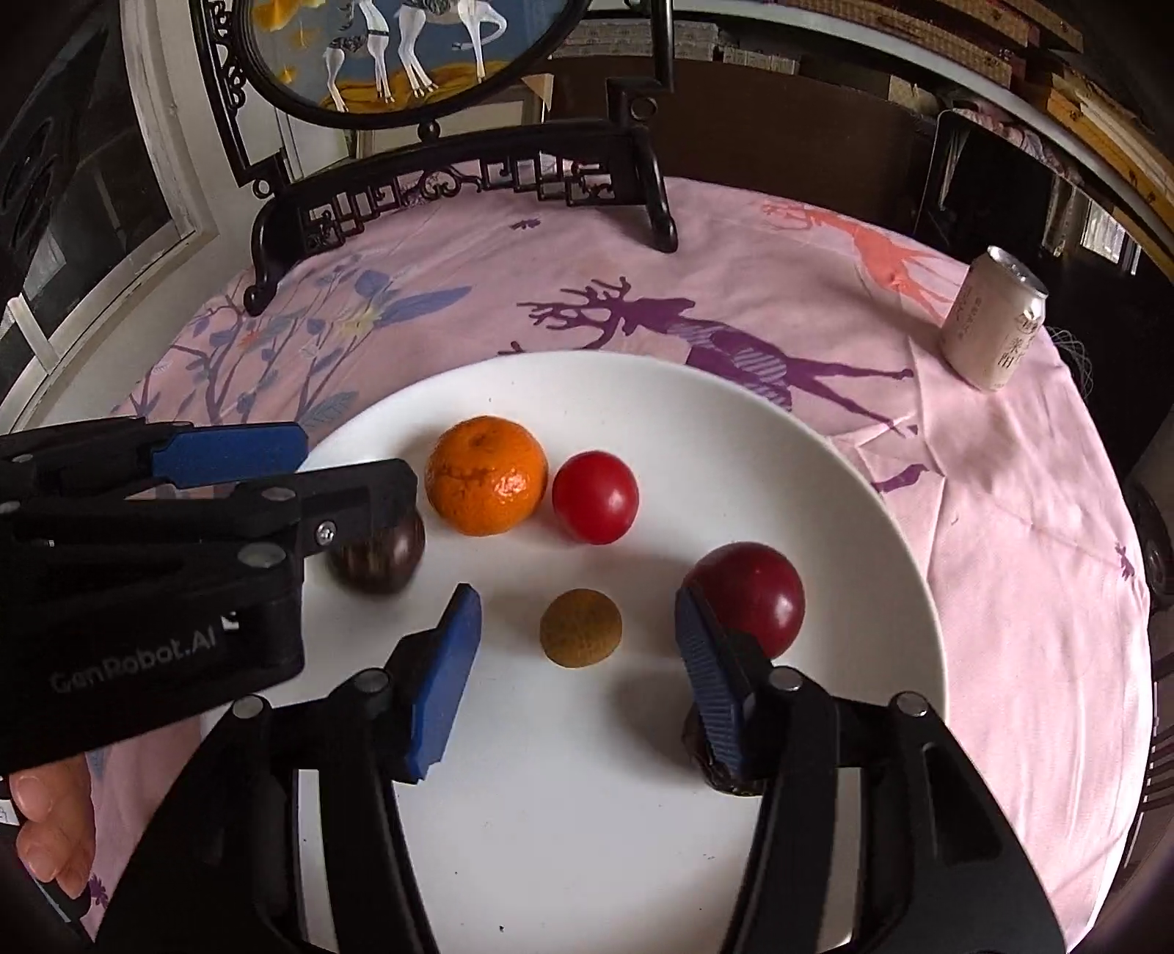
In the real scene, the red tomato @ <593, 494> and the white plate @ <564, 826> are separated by 111 millimeters, point to point.
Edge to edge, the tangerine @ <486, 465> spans 43 millimeters.
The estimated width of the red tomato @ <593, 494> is 30 millimeters.
